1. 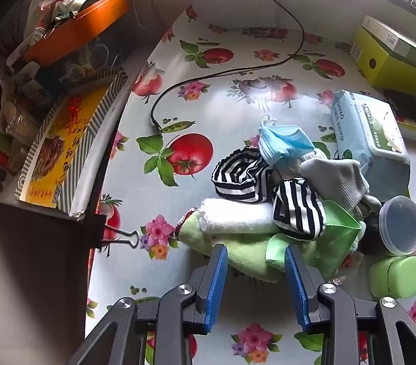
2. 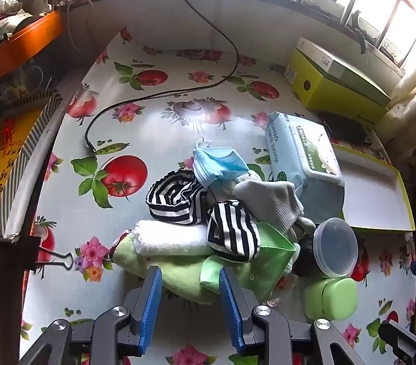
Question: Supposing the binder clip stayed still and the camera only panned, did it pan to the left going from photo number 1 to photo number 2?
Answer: no

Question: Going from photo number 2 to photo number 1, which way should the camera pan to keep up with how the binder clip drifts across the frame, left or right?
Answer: right

